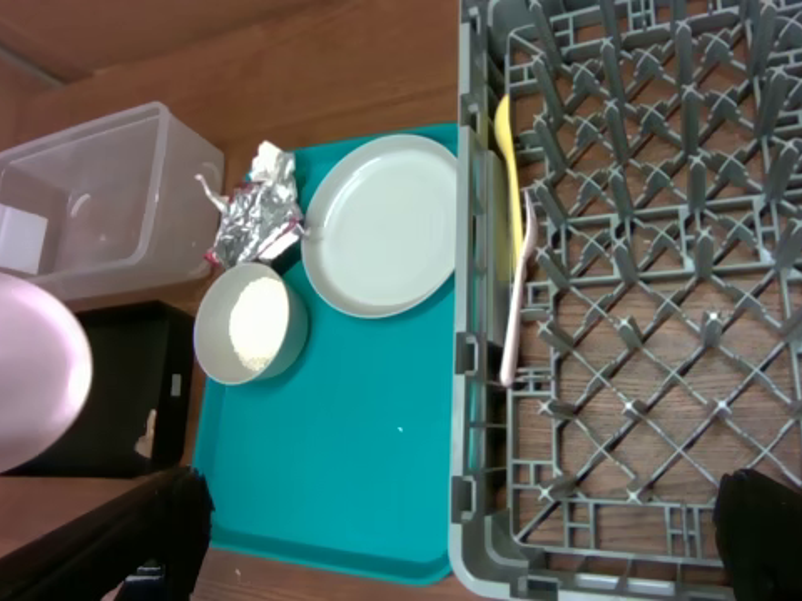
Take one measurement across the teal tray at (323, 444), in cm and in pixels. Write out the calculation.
Real size ≈ 22.8 cm
Edges: (315, 567), (343, 314)
Size in pixels = √((343 - 315)² + (567 - 314)²) = 255 px
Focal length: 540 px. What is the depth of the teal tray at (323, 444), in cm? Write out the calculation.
Depth = focal length · real size / size in pixels = 540 · 22.8 / 255 = 48.3 cm
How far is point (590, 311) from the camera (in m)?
0.424
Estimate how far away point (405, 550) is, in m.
0.454
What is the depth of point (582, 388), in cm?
42.5
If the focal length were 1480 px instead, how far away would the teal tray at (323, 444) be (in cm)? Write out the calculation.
Depth = focal length · real size / size in pixels = 1480 · 22.8 / 255 = 132.3 cm
